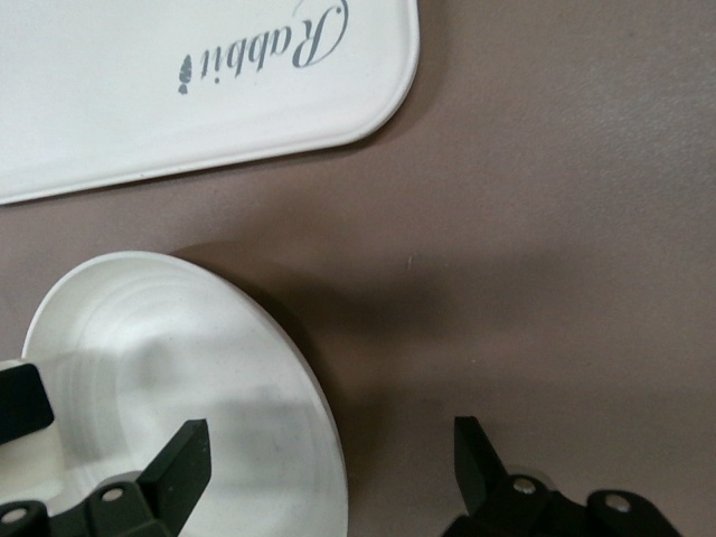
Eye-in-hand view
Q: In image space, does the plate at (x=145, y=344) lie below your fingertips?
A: no
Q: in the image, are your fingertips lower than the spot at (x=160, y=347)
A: yes
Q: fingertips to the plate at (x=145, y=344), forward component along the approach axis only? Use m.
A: 0.066 m
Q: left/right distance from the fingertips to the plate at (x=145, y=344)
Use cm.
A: 10.2 cm left
